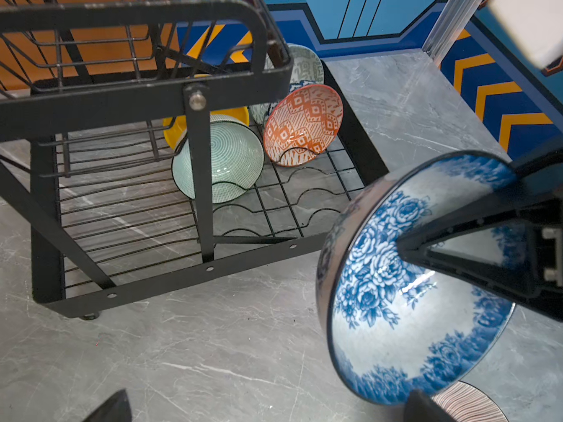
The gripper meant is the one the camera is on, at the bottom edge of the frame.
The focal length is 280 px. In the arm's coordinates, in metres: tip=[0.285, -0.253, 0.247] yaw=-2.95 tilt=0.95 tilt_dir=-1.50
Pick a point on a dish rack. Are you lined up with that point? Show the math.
Dish rack: pixel (46, 103)
Where the gripper would land if lowered vertically: (230, 404)
Offset right in the image ≈ -0.094 m
Offset up in the image ≈ 0.104 m
Image right, in the arm's axes = (cos(yaw), sin(yaw)) = (cos(-2.95), sin(-2.95)) = (-0.982, -0.190)
Image up, in the arm's axes = (-sin(yaw), cos(yaw)) = (0.190, -0.982)
Move = offset right * image right + offset up * image up = -0.094 * (-0.982, -0.190) + 0.104 * (0.190, -0.982) = (0.112, -0.084) m
Goal = tip + move = (0.285, -0.253) + (0.112, -0.084) = (0.397, -0.337) m
Distance to move = sqrt(0.112^2 + (-0.084)^2) = 0.140 m
Lined up (within 0.02 m)? 0.140 >= 0.02, so no
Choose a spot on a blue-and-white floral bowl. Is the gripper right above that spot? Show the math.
Blue-and-white floral bowl: pixel (411, 325)
Where the gripper would land if lowered vertically: (230, 404)
Offset right in the image ≈ 0.101 m
Offset up in the image ≈ 0.041 m
Image right, in the arm's axes = (cos(yaw), sin(yaw)) = (cos(-2.95), sin(-2.95)) = (-0.982, -0.190)
Image up, in the arm's axes = (-sin(yaw), cos(yaw)) = (0.190, -0.982)
Move = offset right * image right + offset up * image up = 0.101 * (-0.982, -0.190) + 0.041 * (0.190, -0.982) = (-0.091, -0.059) m
Goal = tip + move = (0.285, -0.253) + (-0.091, -0.059) = (0.194, -0.312) m
Distance to move = sqrt((-0.091)^2 + (-0.059)^2) = 0.108 m
Lined up (within 0.02 m)? 0.108 >= 0.02, so no
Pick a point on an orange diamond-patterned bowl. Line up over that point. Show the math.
Orange diamond-patterned bowl: pixel (303, 124)
Where the gripper would land if lowered vertically: (230, 404)
Offset right in the image ≈ 0.088 m
Offset up in the image ≈ 0.353 m
Image right, in the arm's axes = (cos(yaw), sin(yaw)) = (cos(-2.95), sin(-2.95)) = (-0.982, -0.190)
Image up, in the arm's axes = (-sin(yaw), cos(yaw)) = (0.190, -0.982)
Move = offset right * image right + offset up * image up = 0.088 * (-0.982, -0.190) + 0.353 * (0.190, -0.982) = (-0.019, -0.363) m
Goal = tip + move = (0.285, -0.253) + (-0.019, -0.363) = (0.266, -0.616) m
Distance to move = sqrt((-0.019)^2 + (-0.363)^2) = 0.363 m
Lined up before moving (within 0.02 m)? 0.363 >= 0.02, so no
